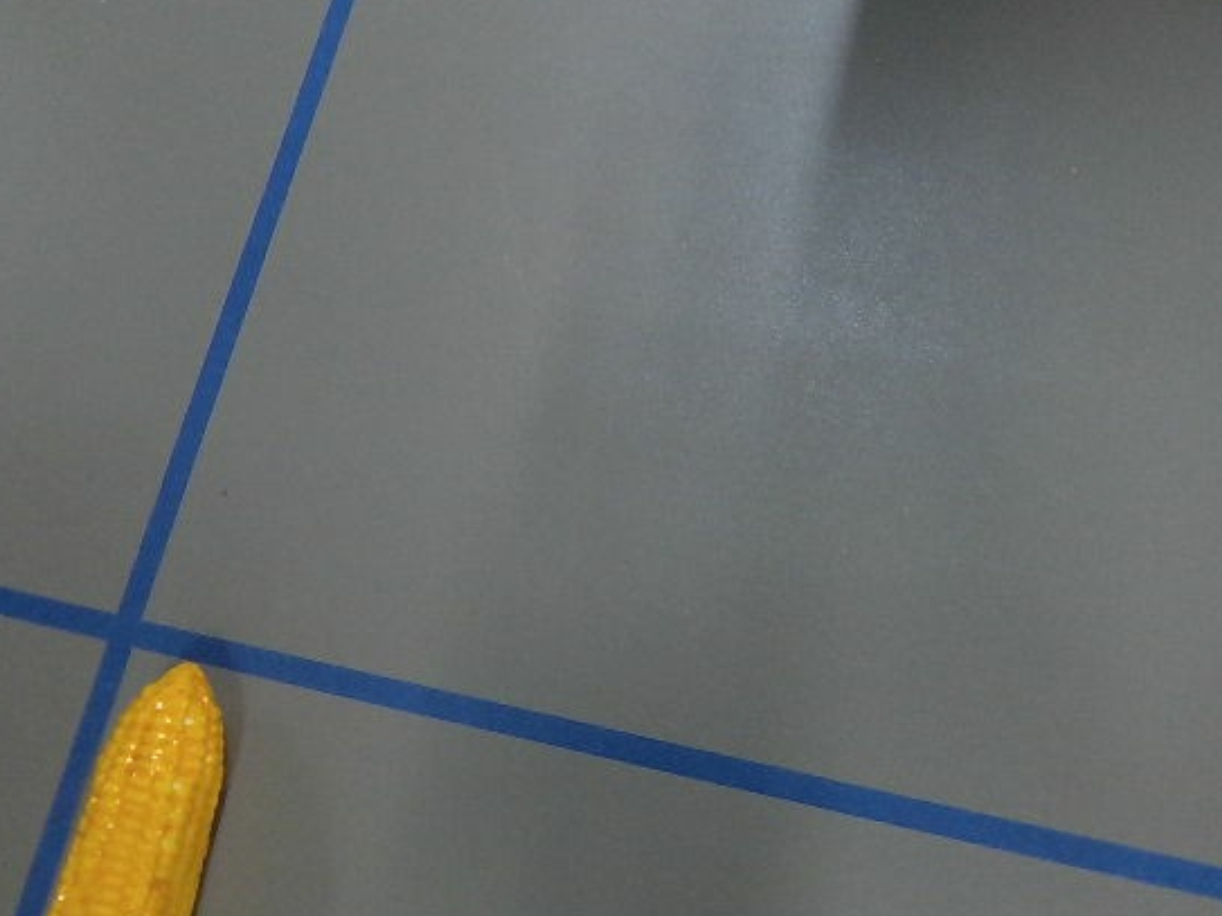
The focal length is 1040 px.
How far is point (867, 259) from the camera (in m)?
0.40
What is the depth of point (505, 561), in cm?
38.1
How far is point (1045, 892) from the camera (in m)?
0.34
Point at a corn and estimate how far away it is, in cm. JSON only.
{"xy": [127, 890], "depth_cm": 32.6}
